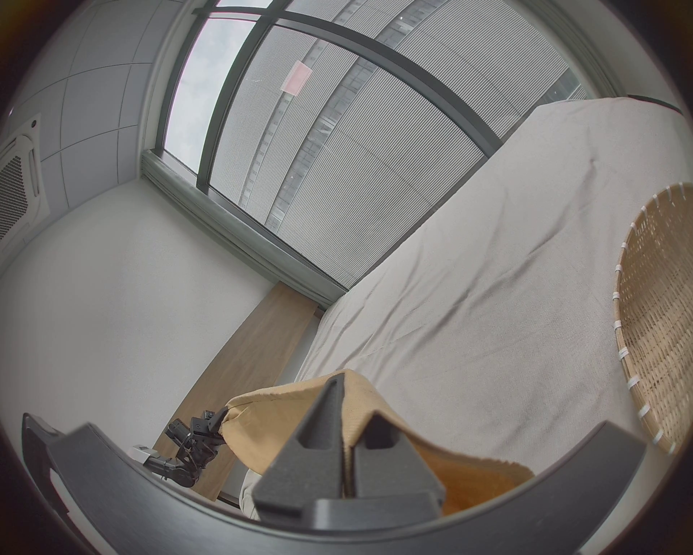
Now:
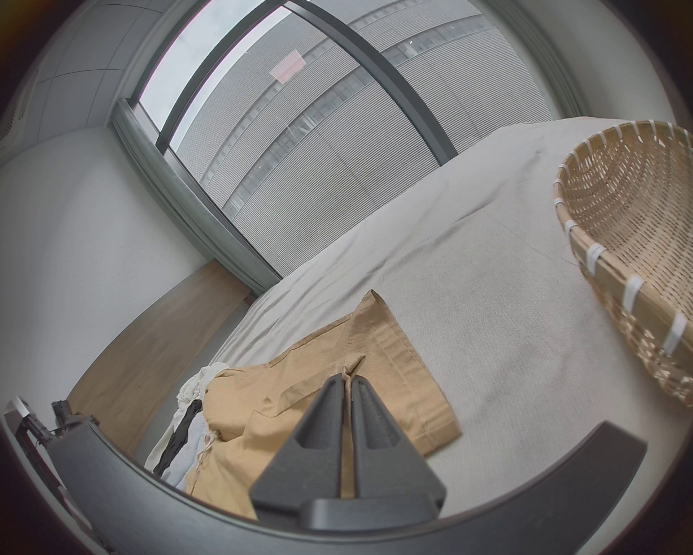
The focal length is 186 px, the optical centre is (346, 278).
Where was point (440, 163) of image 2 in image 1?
[483, 150]
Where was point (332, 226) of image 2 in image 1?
[387, 233]
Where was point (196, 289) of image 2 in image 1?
[269, 313]
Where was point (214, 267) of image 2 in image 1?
[281, 289]
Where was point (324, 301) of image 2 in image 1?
[414, 328]
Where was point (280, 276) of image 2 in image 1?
[346, 288]
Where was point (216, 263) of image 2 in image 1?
[282, 285]
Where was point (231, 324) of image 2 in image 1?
[307, 339]
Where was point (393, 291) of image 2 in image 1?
[483, 326]
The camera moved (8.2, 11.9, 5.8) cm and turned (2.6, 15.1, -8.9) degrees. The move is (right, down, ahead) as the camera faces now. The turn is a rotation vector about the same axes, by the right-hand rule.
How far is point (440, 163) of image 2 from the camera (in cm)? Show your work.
Same point in image 1: (483, 150)
Lens distortion: too large to triangulate
Depth by eye: about 88.9 cm
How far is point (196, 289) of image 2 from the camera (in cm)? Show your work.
Same point in image 1: (269, 313)
Lens distortion: too large to triangulate
Depth by eye: about 102.3 cm
